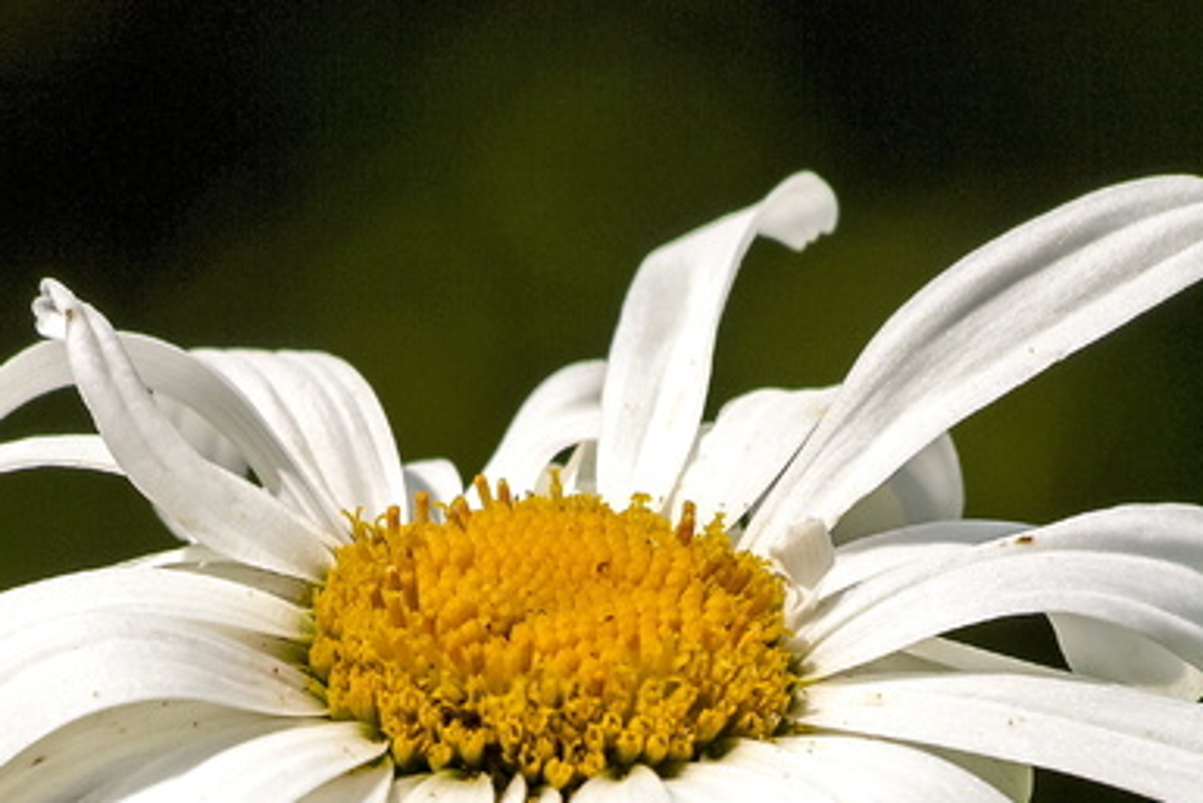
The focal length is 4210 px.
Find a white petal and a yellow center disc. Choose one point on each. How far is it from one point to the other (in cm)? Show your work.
White petal: at (1192, 776), depth ≈ 19.2 cm
Yellow center disc: at (548, 638), depth ≈ 20.0 cm
Difference across the image ≈ 3.0 cm
Depth difference = 20.0 − 19.2 = 0.8 cm
Straight-line distance = √(difference across the image² + depth difference²) = √(3.0² + 0.8²) = 3.1 cm
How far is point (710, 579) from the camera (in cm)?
20.9
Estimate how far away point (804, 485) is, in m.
0.22
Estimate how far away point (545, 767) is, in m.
0.20
